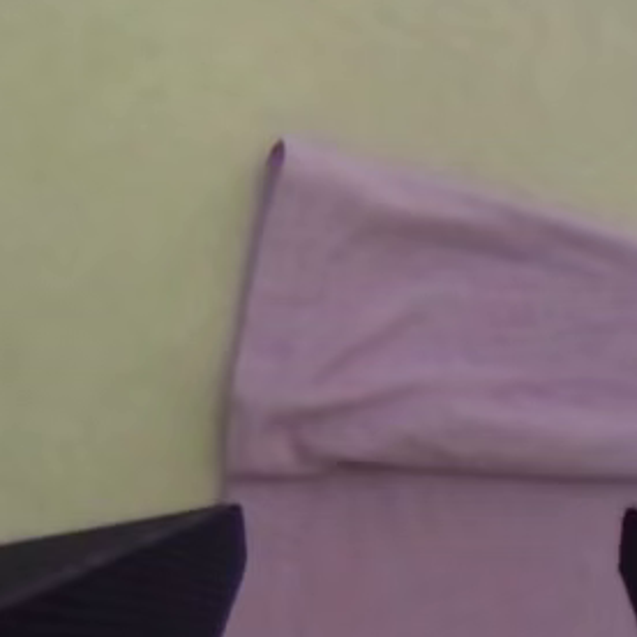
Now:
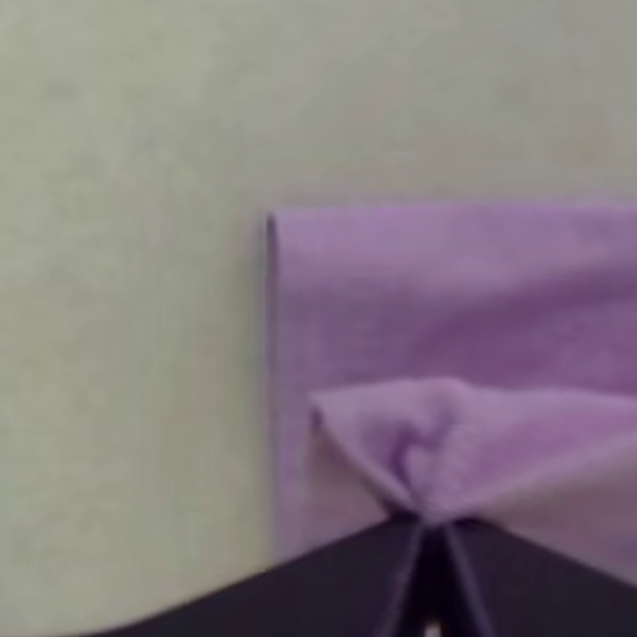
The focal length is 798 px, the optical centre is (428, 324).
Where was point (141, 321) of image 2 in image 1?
[178, 189]
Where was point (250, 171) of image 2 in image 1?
[264, 124]
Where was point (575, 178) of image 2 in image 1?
[462, 180]
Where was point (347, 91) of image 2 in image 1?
[331, 96]
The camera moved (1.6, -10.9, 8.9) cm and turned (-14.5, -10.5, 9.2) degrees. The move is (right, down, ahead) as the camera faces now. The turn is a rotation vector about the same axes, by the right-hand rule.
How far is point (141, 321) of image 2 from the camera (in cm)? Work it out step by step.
Same point in image 1: (178, 189)
Lens distortion: too large to triangulate
Estimated depth ≈ 18.7 cm
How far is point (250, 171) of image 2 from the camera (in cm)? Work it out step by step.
Same point in image 1: (264, 124)
Lens distortion: too large to triangulate
Estimated depth ≈ 19.6 cm
